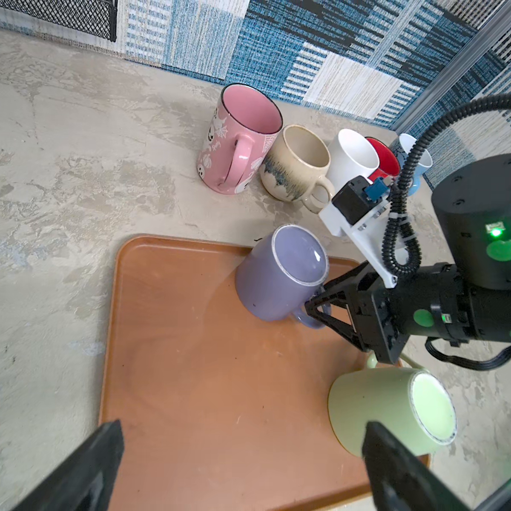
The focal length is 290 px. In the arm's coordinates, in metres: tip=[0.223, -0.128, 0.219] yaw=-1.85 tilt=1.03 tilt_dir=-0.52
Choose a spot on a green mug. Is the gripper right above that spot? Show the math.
Green mug: at (381, 407)
Spot straight below the gripper: (152, 419)
Gap right in the picture: about 0.206 m
Gap up in the picture: about 0.008 m
Picture right, in the arm's axes = (cos(yaw), sin(yaw)) = (cos(-1.85), sin(-1.85)) = (-0.276, -0.961)
Picture up, in the arm's axes = (-sin(yaw), cos(yaw)) = (0.961, -0.276)
Move = gap right * picture right + gap up * picture up = 0.206 * (-0.276, -0.961) + 0.008 * (0.961, -0.276) = (-0.049, -0.200) m
Goal = tip + move = (0.223, -0.128) + (-0.049, -0.200) = (0.174, -0.328) m
Distance to move = sqrt((-0.049)^2 + (-0.200)^2) = 0.206 m
Lined up (within 0.02 m)? 0.206 >= 0.02, so no
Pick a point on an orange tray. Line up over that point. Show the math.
Orange tray: at (205, 375)
Spot straight below the gripper: (152, 419)
Gap right in the picture: about 0.047 m
Gap up in the picture: about 0.038 m
Picture right, in the arm's axes = (cos(yaw), sin(yaw)) = (cos(-1.85), sin(-1.85)) = (-0.276, -0.961)
Picture up, in the arm's axes = (-sin(yaw), cos(yaw)) = (0.961, -0.276)
Move = gap right * picture right + gap up * picture up = 0.047 * (-0.276, -0.961) + 0.038 * (0.961, -0.276) = (0.024, -0.056) m
Goal = tip + move = (0.223, -0.128) + (0.024, -0.056) = (0.247, -0.184) m
Distance to move = sqrt(0.024^2 + (-0.056)^2) = 0.061 m
Already lined up (within 0.02 m)? 0.061 >= 0.02, so no
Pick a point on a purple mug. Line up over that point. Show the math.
Purple mug: at (285, 273)
Spot straight below the gripper: (152, 419)
Gap right in the picture: about 0.105 m
Gap up in the picture: about 0.122 m
Picture right, in the arm's axes = (cos(yaw), sin(yaw)) = (cos(-1.85), sin(-1.85)) = (-0.276, -0.961)
Picture up, in the arm's axes = (-sin(yaw), cos(yaw)) = (0.961, -0.276)
Move = gap right * picture right + gap up * picture up = 0.105 * (-0.276, -0.961) + 0.122 * (0.961, -0.276) = (0.088, -0.135) m
Goal = tip + move = (0.223, -0.128) + (0.088, -0.135) = (0.311, -0.263) m
Distance to move = sqrt(0.088^2 + (-0.135)^2) = 0.161 m
Already lined up (within 0.02 m)? 0.161 >= 0.02, so no
